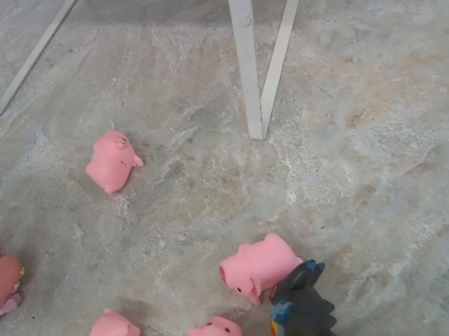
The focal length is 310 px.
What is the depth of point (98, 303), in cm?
22.2
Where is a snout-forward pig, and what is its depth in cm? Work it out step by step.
Location: (260, 266)
Opposite edges: (233, 290), (284, 241)
Size in pixels = sqrt((284 - 233)^2 + (290 - 241)^2) = 71 px
Real size: about 4.2 cm
Depth = focal length * real size / size in pixels = 310 * 4.2 / 71 = 18.3 cm
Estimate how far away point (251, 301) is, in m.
0.20
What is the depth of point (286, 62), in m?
0.29
